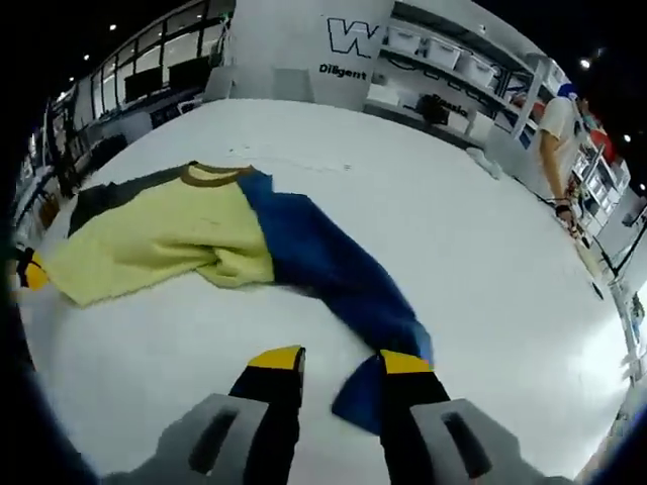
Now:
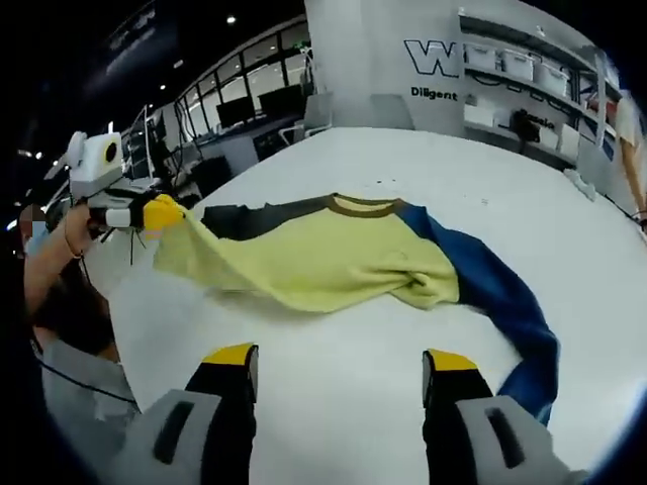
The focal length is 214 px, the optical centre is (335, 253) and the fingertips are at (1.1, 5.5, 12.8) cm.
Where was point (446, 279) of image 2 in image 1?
[255, 256]
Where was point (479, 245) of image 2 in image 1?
[311, 211]
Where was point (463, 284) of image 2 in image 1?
[276, 261]
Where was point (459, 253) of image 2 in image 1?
[279, 222]
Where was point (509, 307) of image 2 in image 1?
[341, 289]
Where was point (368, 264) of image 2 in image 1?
[176, 236]
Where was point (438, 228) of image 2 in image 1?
[266, 195]
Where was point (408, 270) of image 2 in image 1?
[212, 244]
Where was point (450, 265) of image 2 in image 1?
[263, 236]
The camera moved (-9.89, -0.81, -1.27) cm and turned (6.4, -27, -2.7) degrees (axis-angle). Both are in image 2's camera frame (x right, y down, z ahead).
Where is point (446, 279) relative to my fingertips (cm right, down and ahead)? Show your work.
Same point in image 1: (255, 256)
Lens distortion: too large to triangulate
Estimated depth ~ 20.9 cm
Right of the camera ~ 12.0 cm
Down from the camera ~ 2.8 cm
Offset = (right, down, depth) - fingertips = (12.0, 2.8, 20.9) - (1.1, 5.5, 12.8) = (10.9, -2.7, 8.1) cm
Between the fingers? no
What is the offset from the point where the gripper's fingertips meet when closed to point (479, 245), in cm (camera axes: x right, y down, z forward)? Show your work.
Same point in image 1: (311, 211)
Lens distortion: too large to triangulate
Estimated depth ~ 21.0 cm
Right of the camera ~ 16.9 cm
Down from the camera ~ -1.0 cm
Offset = (right, down, depth) - fingertips = (16.9, -1.0, 21.0) - (1.1, 5.5, 12.8) = (15.8, -6.5, 8.2) cm
Between the fingers? no
